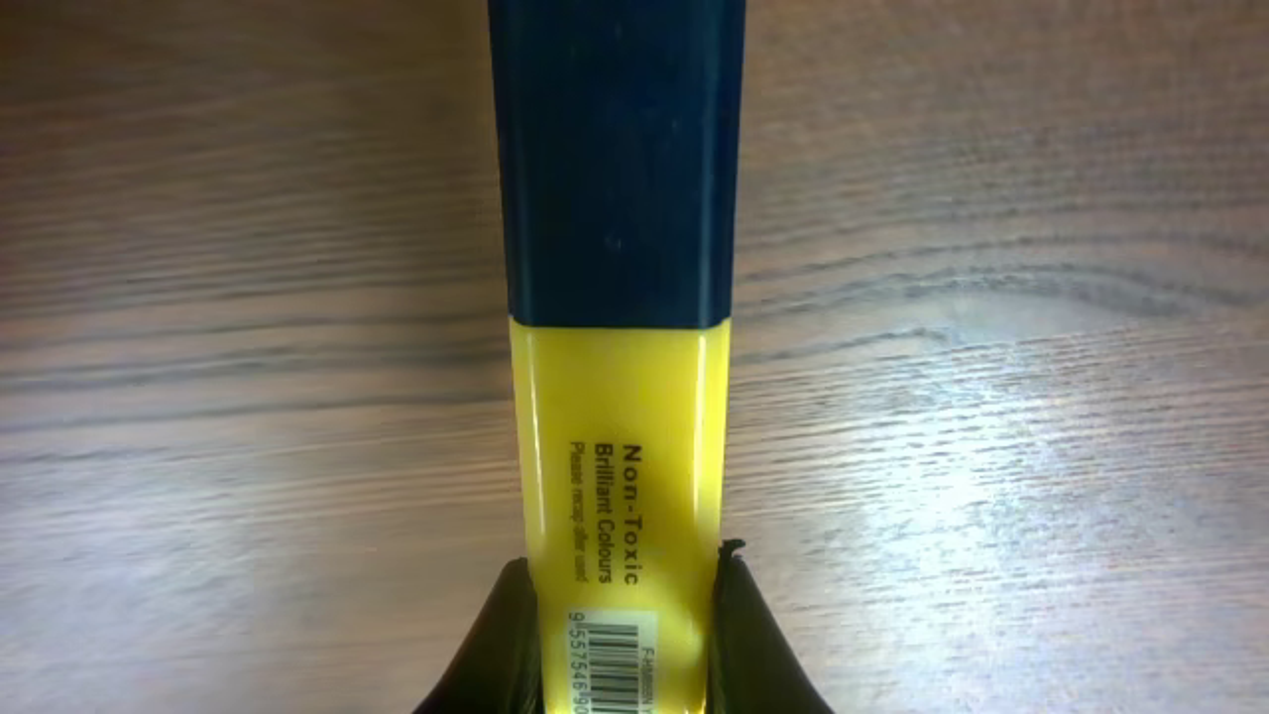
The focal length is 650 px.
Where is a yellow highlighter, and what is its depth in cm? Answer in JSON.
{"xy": [615, 68], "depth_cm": 5.8}
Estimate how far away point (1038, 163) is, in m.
0.124
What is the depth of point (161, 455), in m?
0.155
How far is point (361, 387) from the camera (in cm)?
14.6
